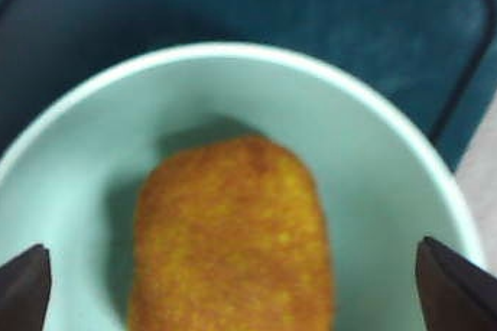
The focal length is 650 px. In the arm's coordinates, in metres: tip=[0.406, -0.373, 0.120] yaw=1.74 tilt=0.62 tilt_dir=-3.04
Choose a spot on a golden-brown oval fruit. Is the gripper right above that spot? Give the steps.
Golden-brown oval fruit: pixel (230, 273)
Where the gripper would land: (232, 263)
Offset right in the picture: about 0.000 m
Offset up in the picture: about -0.002 m
Picture right, in the arm's axes = (cos(yaw), sin(yaw)) = (cos(1.74), sin(1.74)) = (-0.168, 0.986)
Picture up, in the arm's axes = (-sin(yaw), cos(yaw)) = (-0.986, -0.168)
Move = offset right * picture right + offset up * picture up = 0.000 * (-0.168, 0.986) + (-0.002) * (-0.986, -0.168) = (0.002, 0.000) m
New position = tip + move = (0.406, -0.373) + (0.002, 0.000) = (0.408, -0.373) m
Length of the move = sqrt(0.002^2 + 0.000^2) = 0.002 m
Lined up (within 0.02 m)? 0.002 < 0.02, so yes
